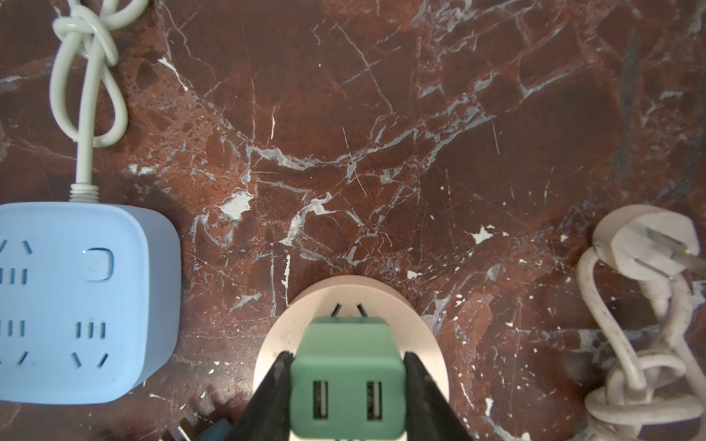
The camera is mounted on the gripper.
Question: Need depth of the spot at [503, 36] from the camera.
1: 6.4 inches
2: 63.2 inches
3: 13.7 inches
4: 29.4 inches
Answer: 1

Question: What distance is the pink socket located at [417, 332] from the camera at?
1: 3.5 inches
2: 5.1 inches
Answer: 2

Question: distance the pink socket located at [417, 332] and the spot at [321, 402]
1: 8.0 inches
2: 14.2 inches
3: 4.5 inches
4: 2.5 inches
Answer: 4

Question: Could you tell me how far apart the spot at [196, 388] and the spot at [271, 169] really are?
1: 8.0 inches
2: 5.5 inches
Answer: 2

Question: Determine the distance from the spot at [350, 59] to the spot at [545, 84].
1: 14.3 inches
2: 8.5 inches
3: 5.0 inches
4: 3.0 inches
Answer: 3

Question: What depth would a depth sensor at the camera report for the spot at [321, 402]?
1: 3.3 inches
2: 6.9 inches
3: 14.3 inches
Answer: 1

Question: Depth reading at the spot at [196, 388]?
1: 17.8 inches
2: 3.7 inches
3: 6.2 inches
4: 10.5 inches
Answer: 3

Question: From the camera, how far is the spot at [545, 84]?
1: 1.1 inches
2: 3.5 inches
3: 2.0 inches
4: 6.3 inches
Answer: 4

